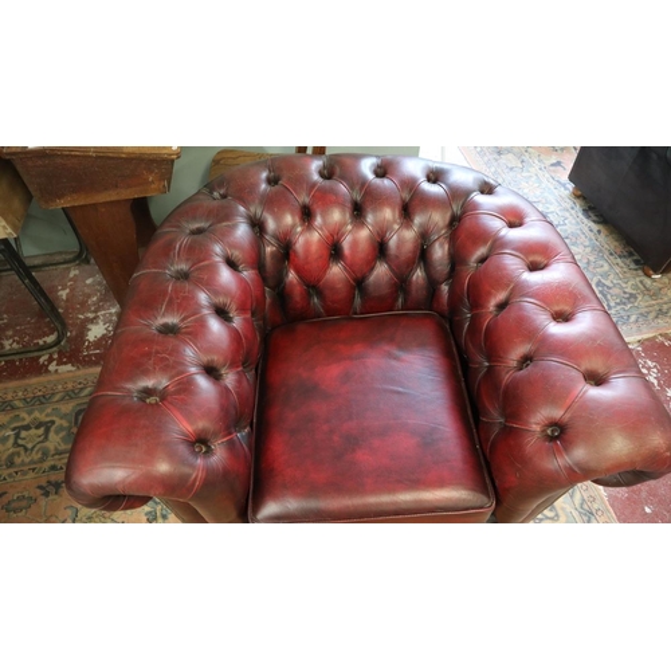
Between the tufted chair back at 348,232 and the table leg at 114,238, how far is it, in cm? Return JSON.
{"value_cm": 76.5}
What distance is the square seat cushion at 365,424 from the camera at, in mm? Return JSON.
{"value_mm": 1596}
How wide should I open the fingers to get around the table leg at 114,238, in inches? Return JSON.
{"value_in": 8.0}
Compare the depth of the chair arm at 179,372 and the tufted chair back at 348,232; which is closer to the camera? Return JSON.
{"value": "chair arm"}
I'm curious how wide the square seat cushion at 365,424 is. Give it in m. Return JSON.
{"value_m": 0.510}
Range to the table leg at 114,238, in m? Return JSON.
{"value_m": 2.046}
